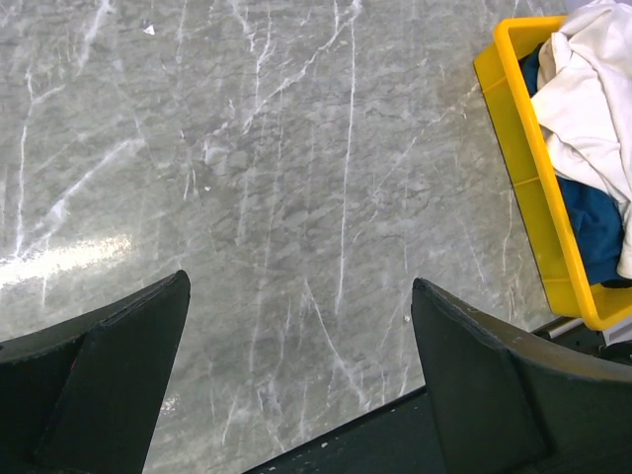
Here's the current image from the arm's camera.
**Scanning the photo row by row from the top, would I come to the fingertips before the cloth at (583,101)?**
No.

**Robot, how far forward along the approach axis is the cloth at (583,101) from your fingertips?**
12.4 inches ahead.

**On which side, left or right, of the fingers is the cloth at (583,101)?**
My answer: right.

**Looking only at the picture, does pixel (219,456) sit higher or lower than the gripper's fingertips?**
In the picture, pixel (219,456) appears lower than the gripper's fingertips.

